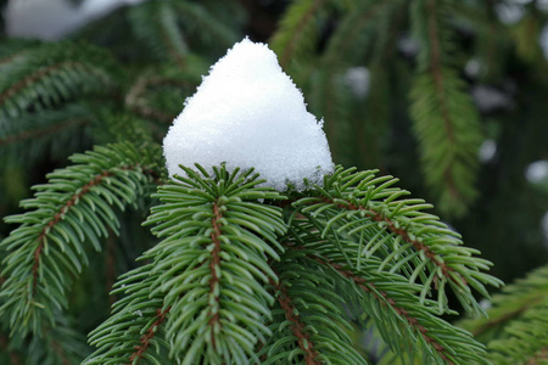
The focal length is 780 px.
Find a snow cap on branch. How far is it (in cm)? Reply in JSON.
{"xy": [250, 122], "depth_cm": 24.0}
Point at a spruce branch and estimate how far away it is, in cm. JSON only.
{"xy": [395, 235], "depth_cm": 22.5}
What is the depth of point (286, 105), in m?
0.244
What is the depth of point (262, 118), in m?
0.241
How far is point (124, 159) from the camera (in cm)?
28.6
